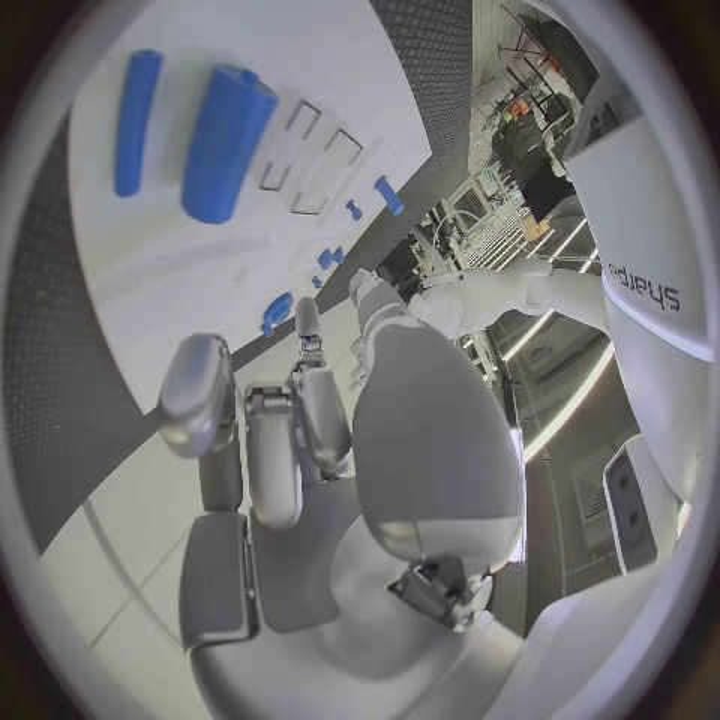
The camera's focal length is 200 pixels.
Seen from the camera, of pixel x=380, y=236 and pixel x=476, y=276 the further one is pixel x=380, y=236.
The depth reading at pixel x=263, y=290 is twenty-five centimetres.
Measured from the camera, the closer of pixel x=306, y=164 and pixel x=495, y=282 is pixel x=306, y=164.
